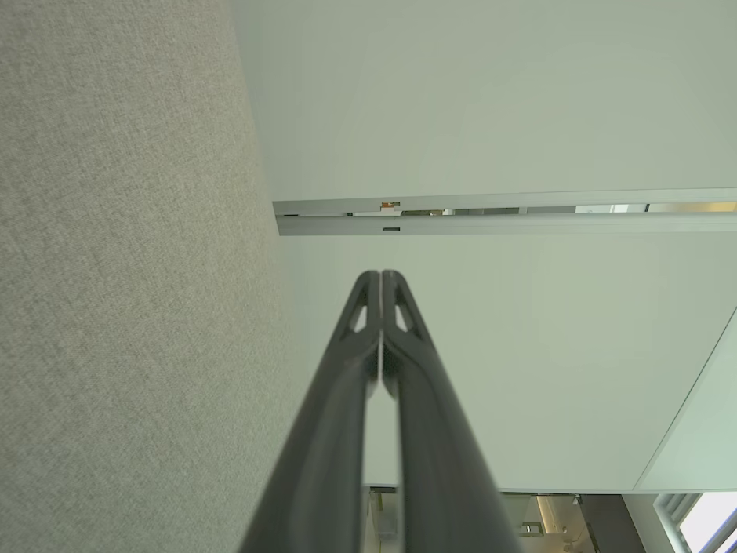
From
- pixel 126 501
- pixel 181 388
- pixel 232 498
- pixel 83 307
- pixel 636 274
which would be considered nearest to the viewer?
pixel 83 307

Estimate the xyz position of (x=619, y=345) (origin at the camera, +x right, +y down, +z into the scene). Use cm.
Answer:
(56.9, 15.6, 85.3)

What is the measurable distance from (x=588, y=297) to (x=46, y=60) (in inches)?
35.06

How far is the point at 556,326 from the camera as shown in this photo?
83.6 cm

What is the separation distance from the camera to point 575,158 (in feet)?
2.153

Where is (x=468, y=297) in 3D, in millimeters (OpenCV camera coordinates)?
(218, 43, 819)

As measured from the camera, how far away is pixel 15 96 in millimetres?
142

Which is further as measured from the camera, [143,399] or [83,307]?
[143,399]

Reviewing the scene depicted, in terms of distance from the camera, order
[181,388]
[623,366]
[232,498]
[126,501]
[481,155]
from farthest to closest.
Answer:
[623,366] → [481,155] → [232,498] → [181,388] → [126,501]

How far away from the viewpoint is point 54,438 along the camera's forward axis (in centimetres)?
16.4

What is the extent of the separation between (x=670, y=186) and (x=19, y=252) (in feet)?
2.890

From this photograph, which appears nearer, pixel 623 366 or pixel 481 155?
pixel 481 155

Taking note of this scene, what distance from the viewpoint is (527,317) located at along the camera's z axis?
32.57 inches

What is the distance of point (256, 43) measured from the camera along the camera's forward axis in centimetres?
59.5

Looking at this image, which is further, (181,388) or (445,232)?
(445,232)

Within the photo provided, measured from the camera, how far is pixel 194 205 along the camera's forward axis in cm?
26.7

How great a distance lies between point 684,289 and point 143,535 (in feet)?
3.184

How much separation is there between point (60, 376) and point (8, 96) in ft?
0.386

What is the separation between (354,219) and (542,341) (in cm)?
50.4

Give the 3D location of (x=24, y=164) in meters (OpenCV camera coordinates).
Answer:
(-0.138, -0.045, 0.147)

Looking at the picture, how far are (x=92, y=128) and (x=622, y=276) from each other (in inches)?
34.64

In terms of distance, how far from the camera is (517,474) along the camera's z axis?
3.673ft

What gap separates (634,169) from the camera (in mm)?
659
